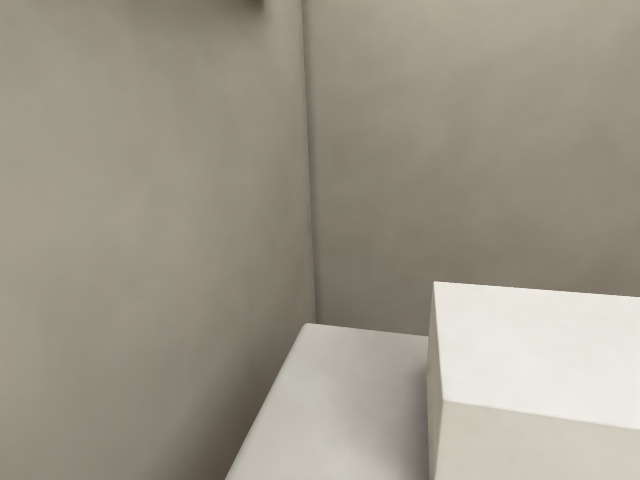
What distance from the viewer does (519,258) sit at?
1539 mm

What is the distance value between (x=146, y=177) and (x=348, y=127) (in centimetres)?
103.6

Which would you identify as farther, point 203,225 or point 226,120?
point 226,120

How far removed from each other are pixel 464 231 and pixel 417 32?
0.791m

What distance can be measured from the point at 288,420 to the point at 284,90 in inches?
42.08

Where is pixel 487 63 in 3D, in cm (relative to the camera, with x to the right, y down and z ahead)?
(60.1, -63.3, 132.5)

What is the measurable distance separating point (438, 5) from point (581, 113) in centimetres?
63.4

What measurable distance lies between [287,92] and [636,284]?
1546 millimetres

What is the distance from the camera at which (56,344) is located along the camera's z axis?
0.493 meters

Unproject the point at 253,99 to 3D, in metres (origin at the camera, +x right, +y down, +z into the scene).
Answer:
(-0.187, -0.396, 1.040)

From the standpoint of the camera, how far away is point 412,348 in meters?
0.709

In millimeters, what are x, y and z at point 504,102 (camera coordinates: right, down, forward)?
(677, -504, 1355)

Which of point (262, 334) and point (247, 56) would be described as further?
point (262, 334)

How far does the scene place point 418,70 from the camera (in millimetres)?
1386

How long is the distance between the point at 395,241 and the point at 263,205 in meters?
0.721

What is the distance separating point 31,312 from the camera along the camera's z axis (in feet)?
1.503

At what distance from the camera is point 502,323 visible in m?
0.484

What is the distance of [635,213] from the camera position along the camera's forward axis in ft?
4.522

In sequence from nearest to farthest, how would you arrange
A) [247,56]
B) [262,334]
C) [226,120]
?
[226,120]
[247,56]
[262,334]

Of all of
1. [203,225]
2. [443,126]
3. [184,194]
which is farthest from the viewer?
[443,126]

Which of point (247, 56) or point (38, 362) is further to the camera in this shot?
point (247, 56)

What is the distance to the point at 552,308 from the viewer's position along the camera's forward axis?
1.682ft

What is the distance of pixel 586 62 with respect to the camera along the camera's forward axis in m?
1.255
